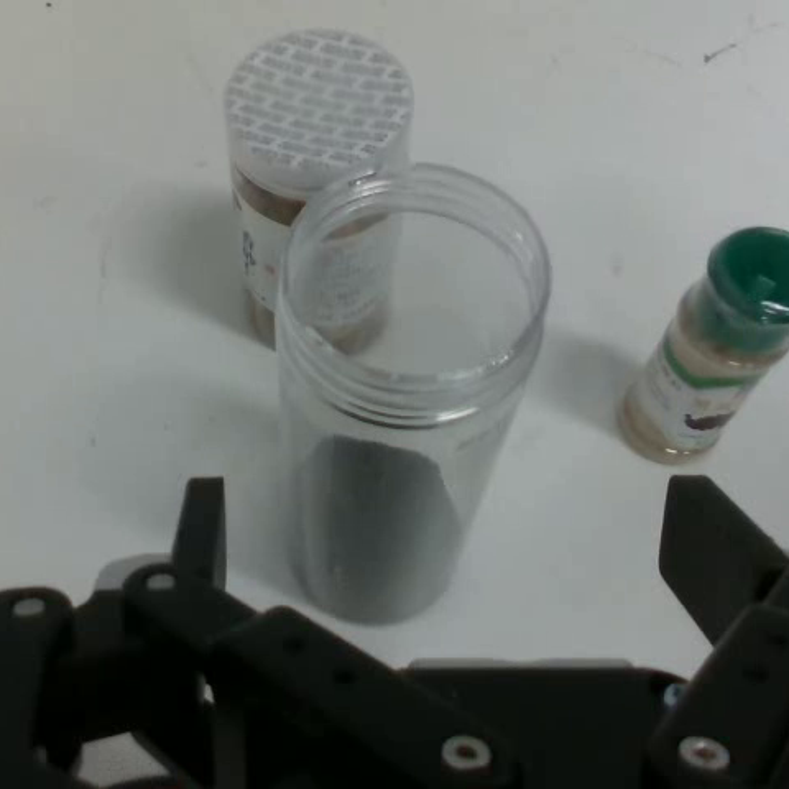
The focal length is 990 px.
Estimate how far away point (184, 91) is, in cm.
49.4
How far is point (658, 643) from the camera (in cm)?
36.0
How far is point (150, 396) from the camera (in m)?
0.411
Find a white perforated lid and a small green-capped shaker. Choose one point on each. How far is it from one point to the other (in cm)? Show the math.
White perforated lid: at (313, 165), depth ≈ 31.9 cm
Small green-capped shaker: at (720, 346), depth ≈ 32.7 cm
Gap across the image ≈ 14.5 cm
Depth gap = 32.7 - 31.9 = 0.8 cm
Distance = √(gap across the image² + depth gap²) = √(14.5² + 0.8²) = 14.5 cm
